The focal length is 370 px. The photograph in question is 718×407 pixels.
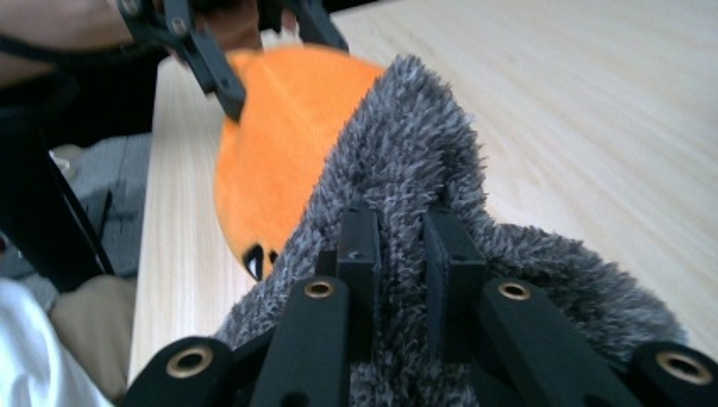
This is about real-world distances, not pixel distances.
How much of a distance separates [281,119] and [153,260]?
6.20 inches

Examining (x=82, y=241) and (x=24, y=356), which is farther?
(x=82, y=241)

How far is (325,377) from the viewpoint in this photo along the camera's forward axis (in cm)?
4.9

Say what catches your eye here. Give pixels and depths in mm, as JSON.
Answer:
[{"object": "plush", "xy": [280, 144], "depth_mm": 137}, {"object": "cloth", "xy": [415, 160], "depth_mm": 89}]

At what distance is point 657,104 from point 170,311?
37.3cm

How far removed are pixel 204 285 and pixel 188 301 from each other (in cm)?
1.1

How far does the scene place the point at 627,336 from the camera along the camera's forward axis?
8.2 centimetres

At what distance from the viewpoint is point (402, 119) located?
90 mm

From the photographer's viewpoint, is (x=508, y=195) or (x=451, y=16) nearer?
(x=508, y=195)

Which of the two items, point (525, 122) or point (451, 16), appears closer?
point (525, 122)

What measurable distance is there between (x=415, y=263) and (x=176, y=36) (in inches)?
5.61

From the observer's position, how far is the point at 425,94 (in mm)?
91

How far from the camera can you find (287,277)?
0.316ft

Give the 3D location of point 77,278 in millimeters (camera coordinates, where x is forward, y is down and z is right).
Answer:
(475, 97, -367)

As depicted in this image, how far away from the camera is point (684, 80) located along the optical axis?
29.8cm

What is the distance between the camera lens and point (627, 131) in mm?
265

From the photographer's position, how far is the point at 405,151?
89mm

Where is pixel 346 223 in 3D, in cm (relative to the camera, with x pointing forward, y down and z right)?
(8.7, 0.4, -0.3)
